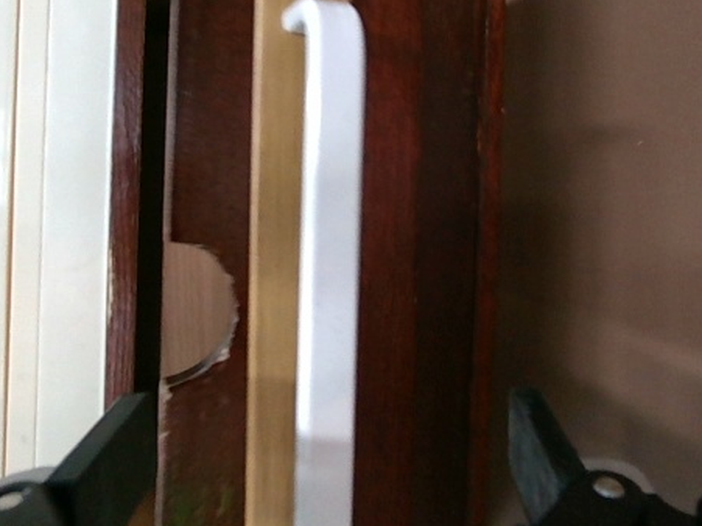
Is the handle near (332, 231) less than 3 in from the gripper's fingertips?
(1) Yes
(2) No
1

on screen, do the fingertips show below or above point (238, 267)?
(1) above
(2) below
2

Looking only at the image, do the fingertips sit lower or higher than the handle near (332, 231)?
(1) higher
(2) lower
2

